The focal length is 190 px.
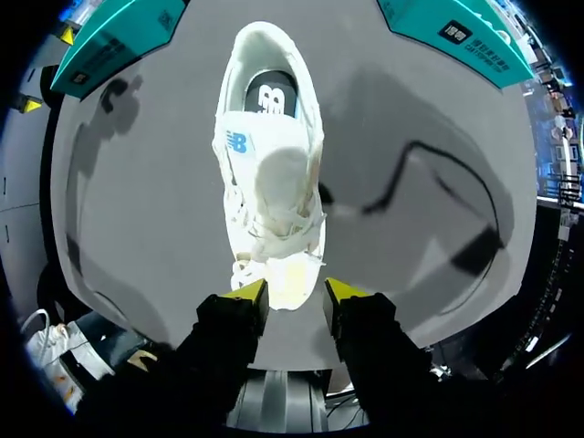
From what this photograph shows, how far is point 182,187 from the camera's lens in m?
0.235

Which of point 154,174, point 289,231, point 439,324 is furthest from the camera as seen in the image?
point 439,324

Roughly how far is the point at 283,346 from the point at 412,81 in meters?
0.472

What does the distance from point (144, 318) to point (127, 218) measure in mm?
217

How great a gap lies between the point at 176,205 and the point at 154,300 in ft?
0.642

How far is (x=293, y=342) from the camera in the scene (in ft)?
0.859

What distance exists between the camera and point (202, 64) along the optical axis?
8.19 inches

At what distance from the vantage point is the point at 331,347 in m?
0.263

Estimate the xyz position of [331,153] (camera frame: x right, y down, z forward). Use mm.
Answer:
(46, -70, 227)

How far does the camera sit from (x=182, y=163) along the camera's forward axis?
9.07 inches

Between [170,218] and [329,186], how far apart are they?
22.7cm

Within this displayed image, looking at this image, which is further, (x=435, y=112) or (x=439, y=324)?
(x=439, y=324)

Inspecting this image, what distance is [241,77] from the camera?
0.148 m

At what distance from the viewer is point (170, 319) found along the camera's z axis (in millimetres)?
263

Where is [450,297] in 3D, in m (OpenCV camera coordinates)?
(0.301, 0.168, 0.253)

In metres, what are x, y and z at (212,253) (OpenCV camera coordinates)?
(-0.113, 0.058, 0.245)

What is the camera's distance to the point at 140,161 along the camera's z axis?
0.229m

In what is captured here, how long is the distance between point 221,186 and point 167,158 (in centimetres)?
10.1

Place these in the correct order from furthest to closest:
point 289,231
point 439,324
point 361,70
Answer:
point 439,324
point 361,70
point 289,231

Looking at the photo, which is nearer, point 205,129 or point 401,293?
point 205,129

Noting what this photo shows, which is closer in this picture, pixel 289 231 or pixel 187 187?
pixel 289 231

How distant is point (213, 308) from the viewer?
3.11 inches

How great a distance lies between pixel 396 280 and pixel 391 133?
8.28 inches
